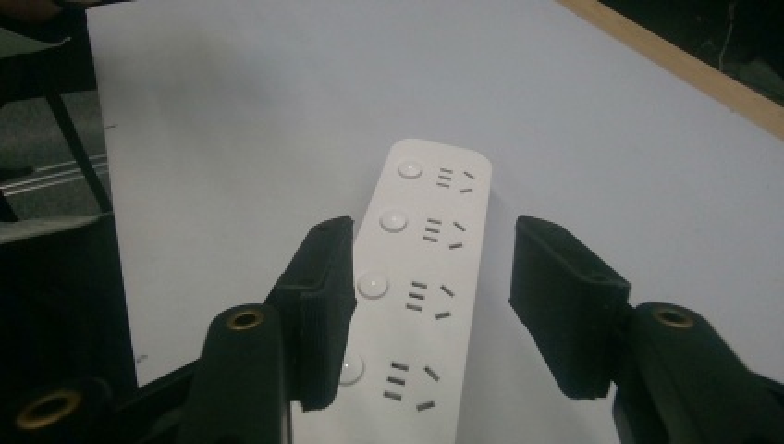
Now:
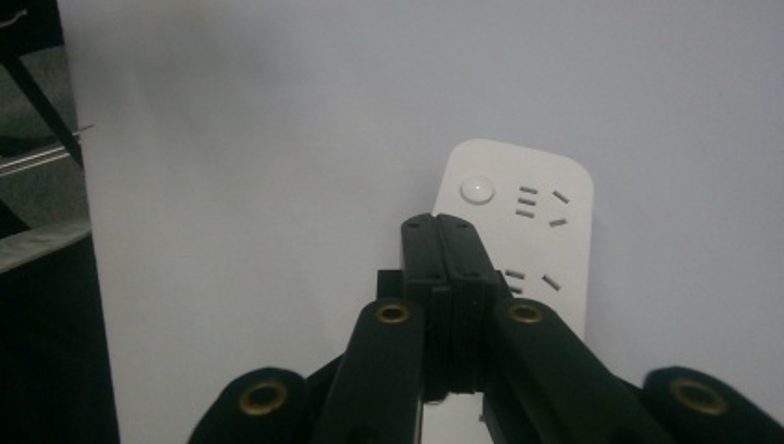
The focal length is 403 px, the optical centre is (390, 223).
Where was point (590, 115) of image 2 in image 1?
[503, 134]
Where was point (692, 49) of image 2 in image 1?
[580, 93]
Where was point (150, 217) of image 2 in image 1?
[162, 191]
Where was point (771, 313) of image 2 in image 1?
[620, 264]
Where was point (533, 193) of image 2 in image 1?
[449, 172]
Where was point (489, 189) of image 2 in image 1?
[418, 169]
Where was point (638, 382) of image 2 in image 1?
hidden
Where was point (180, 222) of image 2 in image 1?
[185, 196]
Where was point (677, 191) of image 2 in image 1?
[562, 185]
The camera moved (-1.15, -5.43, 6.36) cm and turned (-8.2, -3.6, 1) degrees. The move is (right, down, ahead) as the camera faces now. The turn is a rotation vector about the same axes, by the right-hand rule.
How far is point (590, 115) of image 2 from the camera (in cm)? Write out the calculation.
Match in image 1: (503, 134)
Lens distortion: small
Corrected for the turn = (503, 134) rotated by (8.2, 3.6, -1) degrees = (534, 66)
Parallax in x = 534 - 590 = -56 px
Pixels from centre = 534 - 390 = 144 px
Depth = (focal length · move right - pixels from centre · move ahead) / parallax = (403 · (-1.15) - 144 · 6.36) / (-56) = (-463.45 - 915.84) / (-56) = -1379.29 / (-56) = 24.6 cm
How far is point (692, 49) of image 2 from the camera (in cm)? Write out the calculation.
Match in image 1: (580, 93)
Lens distortion: small
Corrected for the turn = (580, 93) rotated by (8.2, 3.6, -1) degrees = (622, 16)
Parallax in x = 622 - 692 = -70 px
Pixels from centre = 622 - 390 = 232 px
Depth = (focal length · move right - pixels from centre · move ahead) / parallax = (403 · (-1.15) - 232 · 6.36) / (-70) = (-463.45 - 1475.52) / (-70) = -1938.97 / (-70) = 27.7 cm
